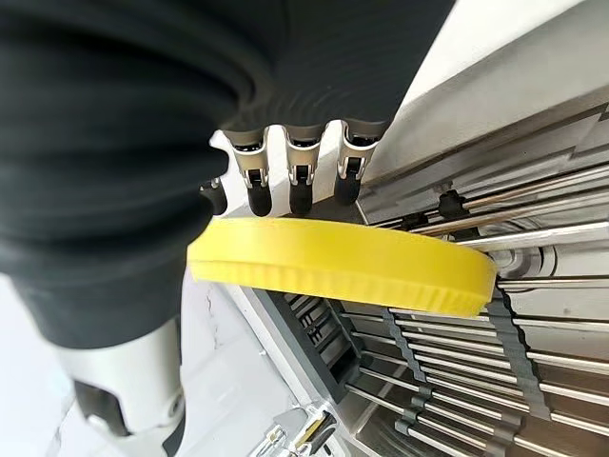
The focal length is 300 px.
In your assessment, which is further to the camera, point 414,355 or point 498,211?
point 414,355

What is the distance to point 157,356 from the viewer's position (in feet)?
0.24

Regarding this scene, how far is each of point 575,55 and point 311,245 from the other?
10.9 cm

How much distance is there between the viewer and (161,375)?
2.98 inches

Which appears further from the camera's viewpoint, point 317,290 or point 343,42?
point 317,290

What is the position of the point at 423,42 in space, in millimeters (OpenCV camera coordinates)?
(31, -46, 69)

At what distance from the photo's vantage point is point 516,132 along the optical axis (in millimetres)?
146

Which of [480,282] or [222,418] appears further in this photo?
[222,418]

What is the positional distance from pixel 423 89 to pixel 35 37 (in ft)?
0.45

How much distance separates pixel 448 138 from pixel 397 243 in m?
0.05

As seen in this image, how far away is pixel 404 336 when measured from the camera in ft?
1.16

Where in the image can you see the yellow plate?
[343, 267]

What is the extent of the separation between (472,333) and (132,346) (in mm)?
292

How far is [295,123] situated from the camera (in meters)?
0.09

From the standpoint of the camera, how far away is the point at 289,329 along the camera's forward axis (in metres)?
0.38

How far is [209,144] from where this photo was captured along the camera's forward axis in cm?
6.4

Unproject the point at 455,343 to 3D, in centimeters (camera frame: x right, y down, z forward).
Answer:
(16.3, 9.8, 29.8)

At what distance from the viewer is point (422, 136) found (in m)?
0.14
